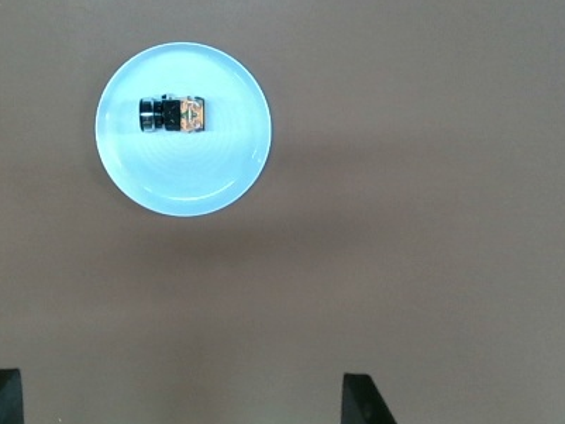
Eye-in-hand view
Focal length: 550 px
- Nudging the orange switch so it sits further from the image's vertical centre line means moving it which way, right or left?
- left
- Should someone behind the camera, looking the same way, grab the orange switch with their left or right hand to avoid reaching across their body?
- left
